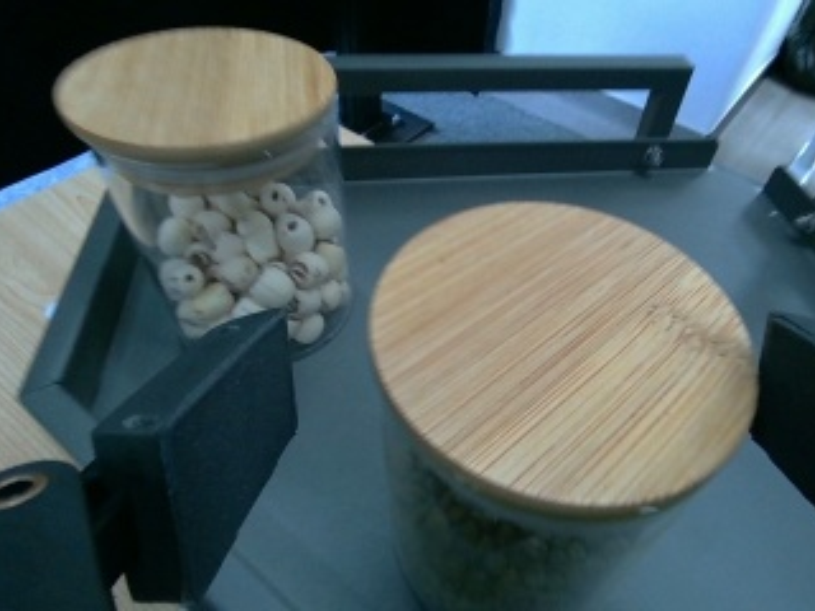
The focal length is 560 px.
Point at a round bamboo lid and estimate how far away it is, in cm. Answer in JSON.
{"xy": [194, 95], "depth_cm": 13.8}
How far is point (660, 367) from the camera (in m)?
0.09
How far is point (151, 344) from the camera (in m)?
0.19
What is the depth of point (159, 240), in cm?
14.7
